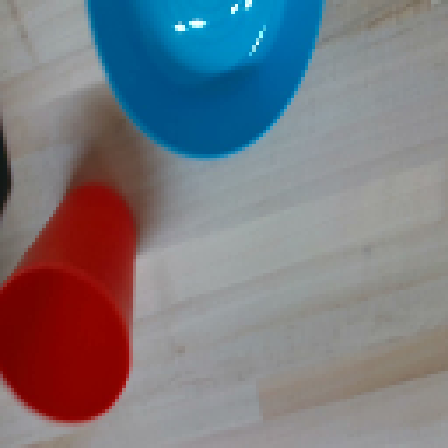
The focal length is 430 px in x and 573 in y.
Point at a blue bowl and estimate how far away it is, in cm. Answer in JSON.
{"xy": [218, 103], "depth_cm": 24.9}
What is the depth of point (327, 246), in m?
0.30
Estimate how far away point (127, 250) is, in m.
0.25
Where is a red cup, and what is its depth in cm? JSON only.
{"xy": [64, 309], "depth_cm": 27.0}
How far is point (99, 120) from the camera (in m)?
0.27
